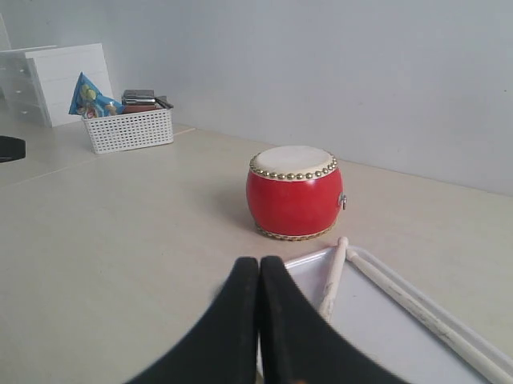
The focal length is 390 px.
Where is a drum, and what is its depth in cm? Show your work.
Position in the image: (294, 194)
Opposite edges: (247, 201), (342, 183)
Size in the image = √((342 - 247)² + (201 - 183)²) = 97 px
Physical size ≈ 13.4 cm
Distance = focal length · physical size / size in the image = 390 · 13.4 / 97 = 53.9 cm
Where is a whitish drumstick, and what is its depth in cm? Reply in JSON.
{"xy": [446, 334], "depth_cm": 37.2}
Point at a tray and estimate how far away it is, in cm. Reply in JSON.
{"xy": [367, 318], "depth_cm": 40.5}
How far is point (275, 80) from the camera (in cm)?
89.0
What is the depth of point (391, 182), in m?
0.712
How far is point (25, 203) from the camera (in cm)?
74.5
